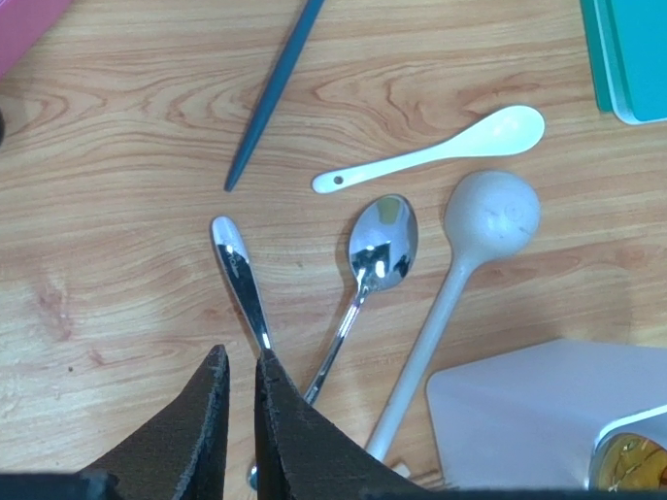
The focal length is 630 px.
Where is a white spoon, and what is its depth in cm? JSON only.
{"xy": [505, 134], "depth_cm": 33.8}
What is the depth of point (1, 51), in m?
0.274
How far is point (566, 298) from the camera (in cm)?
35.2
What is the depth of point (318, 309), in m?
0.329
